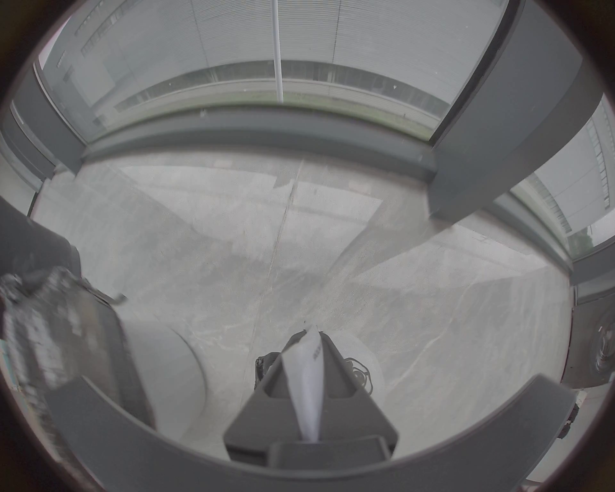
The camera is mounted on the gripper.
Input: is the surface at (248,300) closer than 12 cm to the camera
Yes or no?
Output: no
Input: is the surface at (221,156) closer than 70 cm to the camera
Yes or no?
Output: yes
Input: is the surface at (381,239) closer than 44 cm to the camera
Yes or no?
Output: yes
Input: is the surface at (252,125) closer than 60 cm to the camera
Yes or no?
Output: yes
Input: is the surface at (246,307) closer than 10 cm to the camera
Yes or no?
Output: no
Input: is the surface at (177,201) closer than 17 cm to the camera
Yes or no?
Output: no
